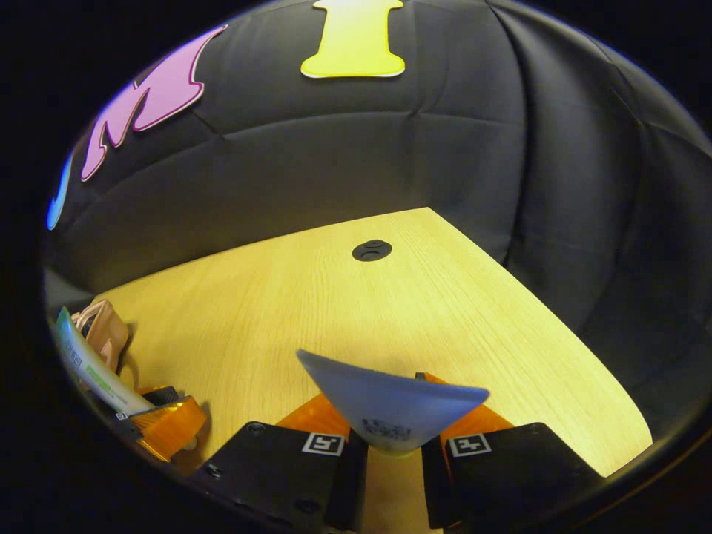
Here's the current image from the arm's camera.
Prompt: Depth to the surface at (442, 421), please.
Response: Somewhere near 6.0 centimetres.

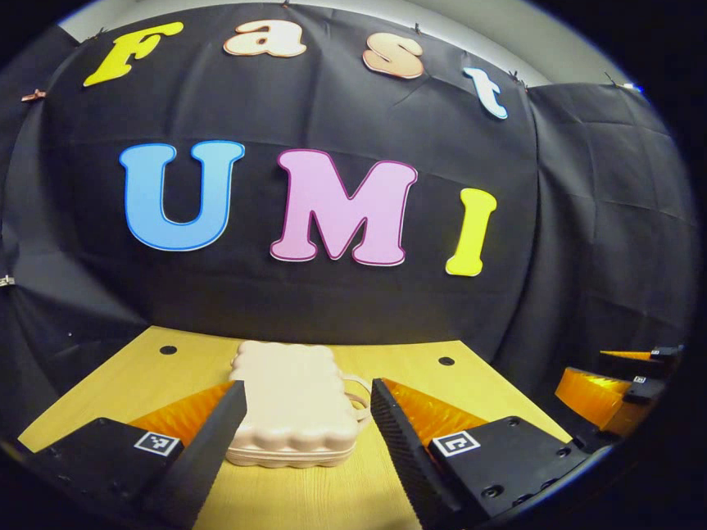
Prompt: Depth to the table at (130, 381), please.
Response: Somewhere near 39.8 centimetres.

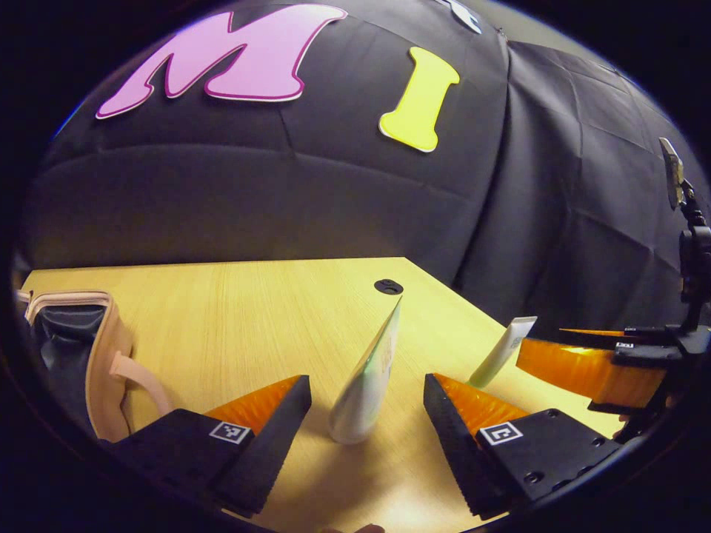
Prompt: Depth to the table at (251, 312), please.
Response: Somewhere near 30.8 centimetres.

